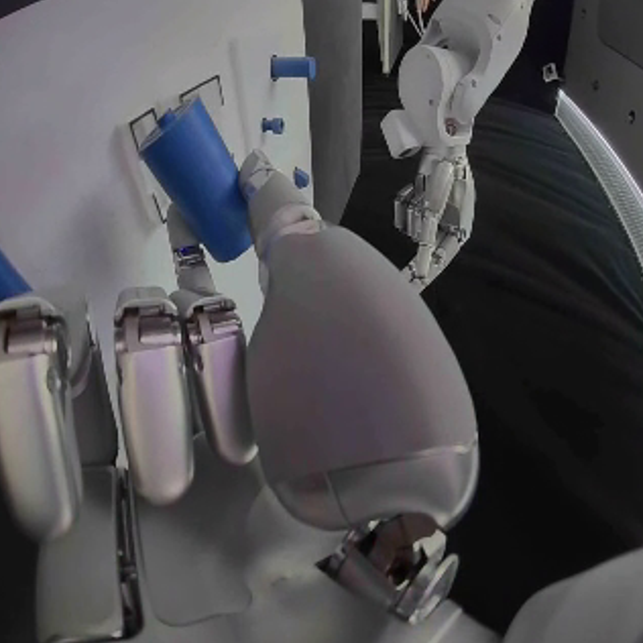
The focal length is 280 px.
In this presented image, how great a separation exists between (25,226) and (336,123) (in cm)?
51.8

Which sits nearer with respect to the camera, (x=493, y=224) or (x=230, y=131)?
(x=230, y=131)

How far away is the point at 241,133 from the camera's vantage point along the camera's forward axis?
0.21 meters

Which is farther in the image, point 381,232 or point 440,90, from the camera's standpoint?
point 381,232

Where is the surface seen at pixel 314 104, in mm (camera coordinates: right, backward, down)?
(-2, -352, -252)

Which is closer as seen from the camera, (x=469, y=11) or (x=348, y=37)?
(x=469, y=11)

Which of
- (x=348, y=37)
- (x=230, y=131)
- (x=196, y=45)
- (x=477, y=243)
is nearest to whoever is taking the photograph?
(x=196, y=45)

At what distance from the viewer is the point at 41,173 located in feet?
0.24

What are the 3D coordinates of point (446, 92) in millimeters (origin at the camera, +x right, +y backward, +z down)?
(154, -256, -199)

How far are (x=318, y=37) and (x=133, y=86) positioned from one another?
33.0cm

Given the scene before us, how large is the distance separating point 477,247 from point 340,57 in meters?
0.86

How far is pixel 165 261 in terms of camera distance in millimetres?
168

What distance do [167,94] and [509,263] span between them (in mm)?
1199

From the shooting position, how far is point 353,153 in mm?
657

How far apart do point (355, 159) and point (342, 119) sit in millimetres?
198

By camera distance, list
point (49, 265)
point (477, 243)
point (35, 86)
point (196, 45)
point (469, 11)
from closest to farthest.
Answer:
point (35, 86) → point (49, 265) → point (196, 45) → point (469, 11) → point (477, 243)

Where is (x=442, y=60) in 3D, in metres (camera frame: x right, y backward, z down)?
(0.151, -0.242, -0.226)

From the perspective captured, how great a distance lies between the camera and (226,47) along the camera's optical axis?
6.23 inches

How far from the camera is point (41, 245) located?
82 millimetres

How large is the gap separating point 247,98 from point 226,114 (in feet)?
0.10

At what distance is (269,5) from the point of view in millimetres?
189

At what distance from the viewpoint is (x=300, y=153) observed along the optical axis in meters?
0.33

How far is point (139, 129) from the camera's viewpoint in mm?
115
